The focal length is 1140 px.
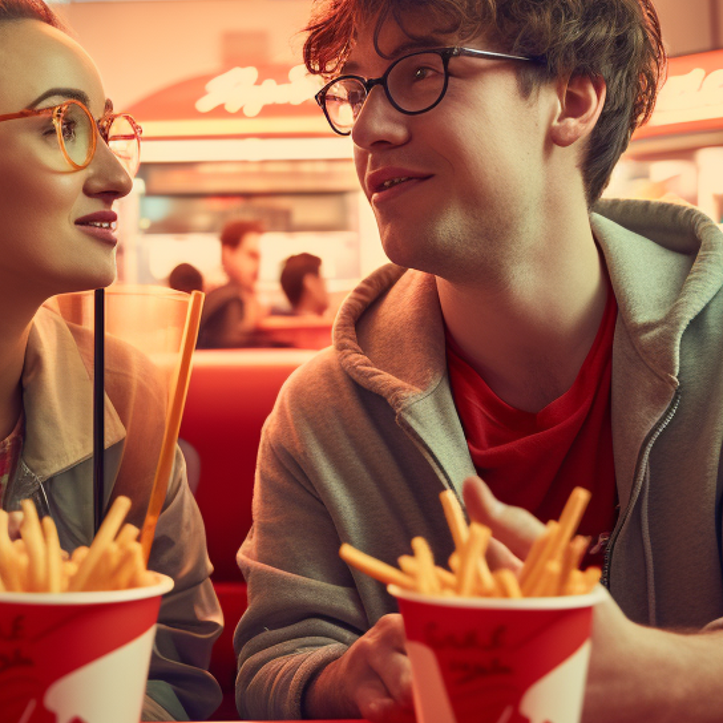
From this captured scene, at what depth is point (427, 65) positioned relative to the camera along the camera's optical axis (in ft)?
4.98

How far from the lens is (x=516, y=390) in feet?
5.33

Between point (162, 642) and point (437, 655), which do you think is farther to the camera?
point (162, 642)

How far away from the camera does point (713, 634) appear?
3.34ft

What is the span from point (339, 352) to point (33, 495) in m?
0.47

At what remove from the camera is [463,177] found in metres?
1.50

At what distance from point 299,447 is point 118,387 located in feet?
1.04

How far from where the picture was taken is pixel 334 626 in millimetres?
1380

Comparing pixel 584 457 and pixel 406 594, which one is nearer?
pixel 406 594

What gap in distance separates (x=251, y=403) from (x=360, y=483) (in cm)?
91

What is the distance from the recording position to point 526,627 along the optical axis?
73cm

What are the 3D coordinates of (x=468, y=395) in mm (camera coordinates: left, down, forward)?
(-147, 47, 1605)

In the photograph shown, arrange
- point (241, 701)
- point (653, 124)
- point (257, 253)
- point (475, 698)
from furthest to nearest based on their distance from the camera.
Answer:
point (653, 124) > point (257, 253) > point (241, 701) > point (475, 698)

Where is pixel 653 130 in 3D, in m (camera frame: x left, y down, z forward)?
(-1.98, -1.58, 7.97)

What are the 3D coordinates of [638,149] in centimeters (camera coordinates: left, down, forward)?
(-198, -153, 837)

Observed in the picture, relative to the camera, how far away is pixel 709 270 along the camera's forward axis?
1.50 metres

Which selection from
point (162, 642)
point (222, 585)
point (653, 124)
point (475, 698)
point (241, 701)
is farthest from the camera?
point (653, 124)

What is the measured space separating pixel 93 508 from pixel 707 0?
9335 mm

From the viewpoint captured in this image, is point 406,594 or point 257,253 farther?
point 257,253

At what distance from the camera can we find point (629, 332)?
4.86 feet

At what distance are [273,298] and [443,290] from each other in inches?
289

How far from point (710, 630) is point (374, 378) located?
1.95ft

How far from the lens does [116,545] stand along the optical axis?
0.77 metres
